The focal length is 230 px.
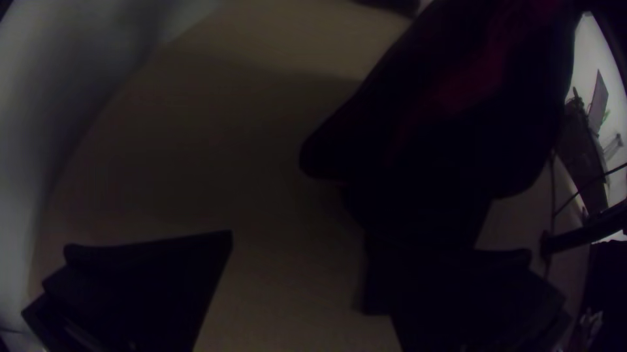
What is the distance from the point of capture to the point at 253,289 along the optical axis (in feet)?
0.589

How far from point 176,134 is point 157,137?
28 millimetres

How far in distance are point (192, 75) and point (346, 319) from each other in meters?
0.348

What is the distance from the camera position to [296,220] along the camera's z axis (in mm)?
202

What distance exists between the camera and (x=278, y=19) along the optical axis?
320mm

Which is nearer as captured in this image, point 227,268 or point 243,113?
point 227,268

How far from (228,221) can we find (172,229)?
0.200 ft

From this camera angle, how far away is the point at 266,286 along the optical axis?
181 mm

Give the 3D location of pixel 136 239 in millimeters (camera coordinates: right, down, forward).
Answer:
(-174, 64, 191)

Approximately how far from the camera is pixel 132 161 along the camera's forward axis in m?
0.223

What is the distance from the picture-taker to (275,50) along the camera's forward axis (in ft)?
0.934

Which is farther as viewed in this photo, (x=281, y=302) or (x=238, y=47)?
(x=238, y=47)

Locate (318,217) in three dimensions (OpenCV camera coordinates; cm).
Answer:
(1.9, 3.4, 20.2)

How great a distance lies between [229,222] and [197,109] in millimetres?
146

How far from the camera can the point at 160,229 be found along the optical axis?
19.6 cm

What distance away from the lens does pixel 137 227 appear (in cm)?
19.6

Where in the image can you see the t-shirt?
(451, 110)

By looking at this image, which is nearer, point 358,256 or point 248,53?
point 358,256
